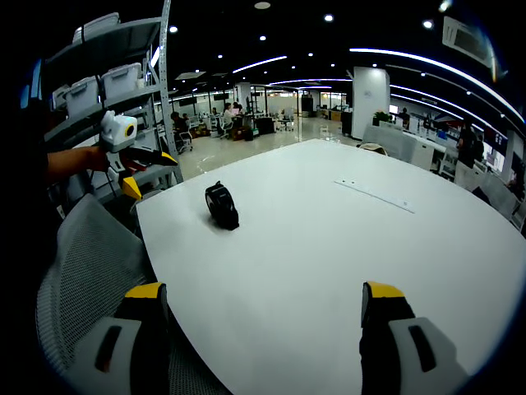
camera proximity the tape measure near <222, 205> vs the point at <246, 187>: tape measure near <222, 205>
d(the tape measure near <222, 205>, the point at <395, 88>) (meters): 7.131
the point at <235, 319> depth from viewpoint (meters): 0.208
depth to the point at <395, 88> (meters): 3.854
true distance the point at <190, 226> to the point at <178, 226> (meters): 0.033
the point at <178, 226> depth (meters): 0.399
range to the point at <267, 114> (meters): 5.375
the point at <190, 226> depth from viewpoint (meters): 0.400
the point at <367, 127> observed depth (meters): 1.131
